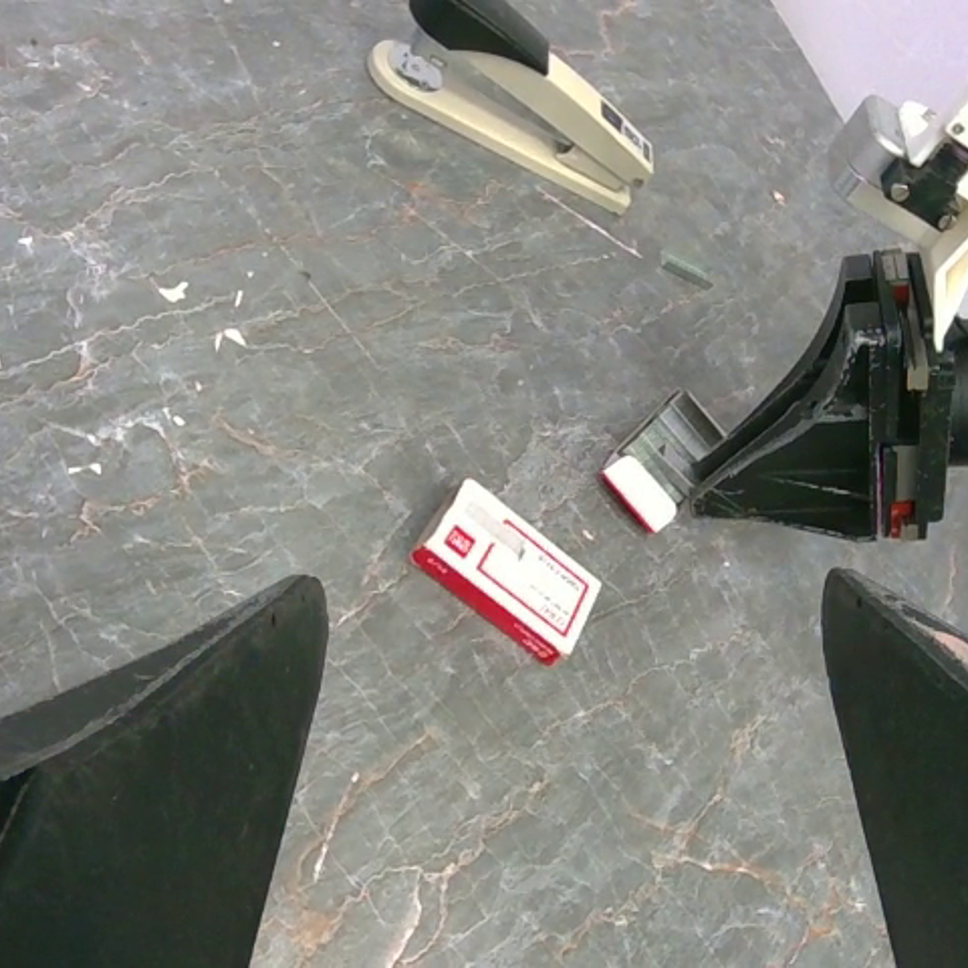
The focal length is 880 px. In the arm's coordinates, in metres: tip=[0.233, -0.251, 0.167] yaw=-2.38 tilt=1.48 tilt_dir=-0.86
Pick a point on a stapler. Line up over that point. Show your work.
Stapler: at (476, 61)
Going straight down, the gripper lands at: (282, 793)
Gap right in the image ≈ 0.015 m
Gap up in the image ≈ 0.327 m
Image right, in the arm's axes = (cos(yaw), sin(yaw)) = (cos(-2.38), sin(-2.38)) = (-0.724, -0.690)
Image up, in the arm's axes = (-sin(yaw), cos(yaw)) = (0.690, -0.724)
Move = gap right × image right + gap up × image up = 0.015 × (-0.724, -0.690) + 0.327 × (0.690, -0.724) = (0.215, -0.247) m
Target = tip + move = (0.233, -0.251) + (0.215, -0.247) = (0.448, -0.498) m
Length of the move = √(0.215² + (-0.247)²) = 0.327 m
Lined up to begin with (within 0.02 m)? 0.327 ≥ 0.02, so no
